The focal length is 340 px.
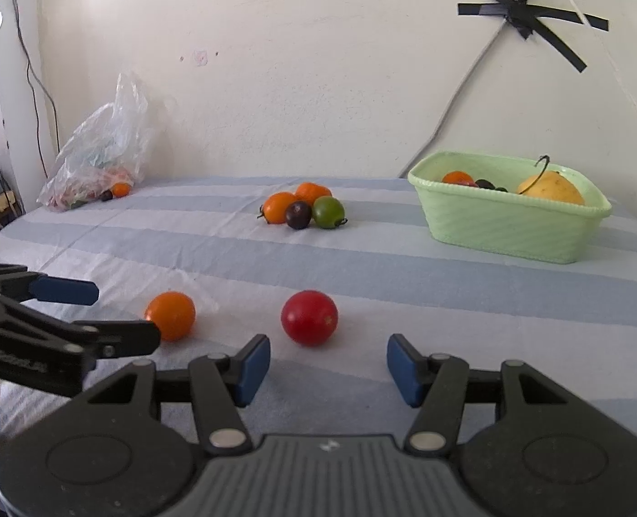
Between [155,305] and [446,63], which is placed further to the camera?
[446,63]

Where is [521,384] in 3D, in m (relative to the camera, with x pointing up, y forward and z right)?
(-0.034, 0.075, 0.054)

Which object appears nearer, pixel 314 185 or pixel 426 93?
pixel 314 185

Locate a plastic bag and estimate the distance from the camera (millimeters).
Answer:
[104, 152], 515 millimeters

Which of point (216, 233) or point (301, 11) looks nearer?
point (216, 233)

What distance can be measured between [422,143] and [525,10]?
9.98 inches

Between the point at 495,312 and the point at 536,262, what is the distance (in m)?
0.079

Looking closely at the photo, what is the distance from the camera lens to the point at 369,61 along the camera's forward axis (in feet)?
1.335

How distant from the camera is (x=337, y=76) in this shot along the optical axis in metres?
0.432

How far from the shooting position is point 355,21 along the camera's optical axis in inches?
15.05

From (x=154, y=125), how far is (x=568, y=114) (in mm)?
696

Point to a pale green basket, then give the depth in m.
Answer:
(508, 233), 0.222 m

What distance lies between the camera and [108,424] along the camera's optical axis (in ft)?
0.174

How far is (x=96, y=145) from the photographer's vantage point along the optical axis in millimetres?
509

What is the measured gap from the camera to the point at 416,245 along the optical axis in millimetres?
262

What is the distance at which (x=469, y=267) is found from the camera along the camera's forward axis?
8.86 inches

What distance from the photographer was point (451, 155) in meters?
0.352

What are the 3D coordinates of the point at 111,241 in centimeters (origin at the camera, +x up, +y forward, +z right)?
(2.0, 33.4, -23.5)

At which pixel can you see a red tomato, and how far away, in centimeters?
(309, 317), 16.4 centimeters

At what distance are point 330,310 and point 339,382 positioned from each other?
0.036 meters
